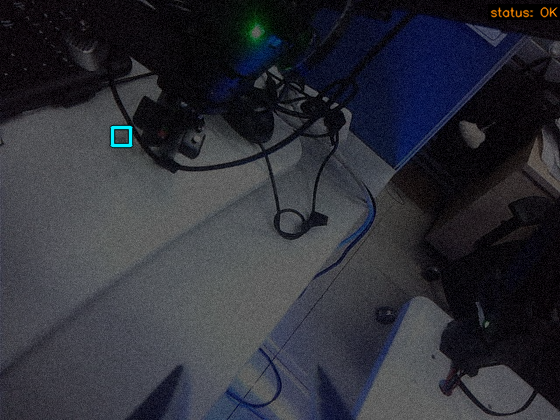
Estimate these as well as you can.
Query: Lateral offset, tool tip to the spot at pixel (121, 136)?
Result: 17.0 cm left
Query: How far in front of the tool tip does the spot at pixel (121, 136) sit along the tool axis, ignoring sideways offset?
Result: 34.1 cm
